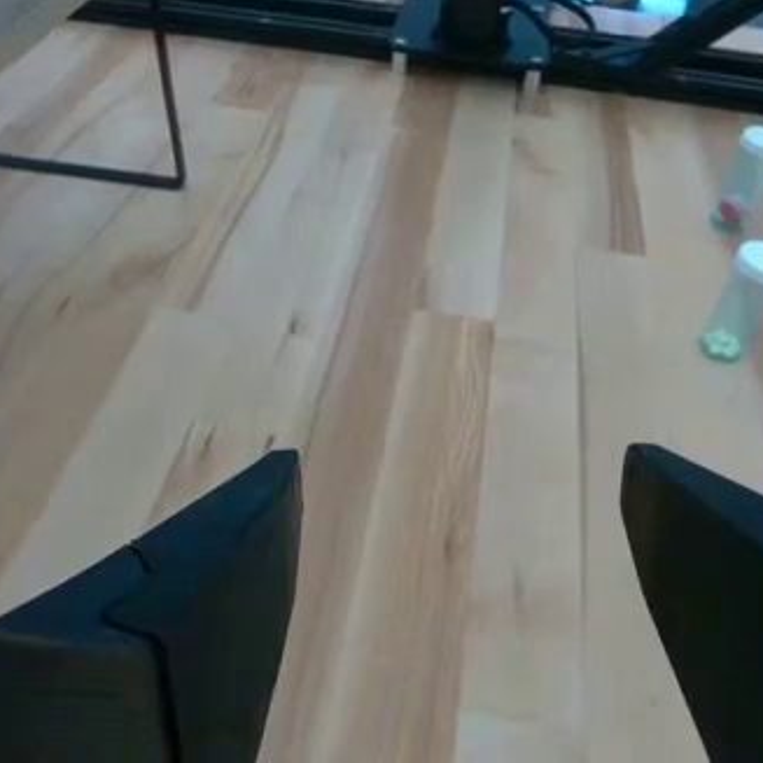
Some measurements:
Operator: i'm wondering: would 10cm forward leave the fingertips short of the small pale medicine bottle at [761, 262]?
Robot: yes
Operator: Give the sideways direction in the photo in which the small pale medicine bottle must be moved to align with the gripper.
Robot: left
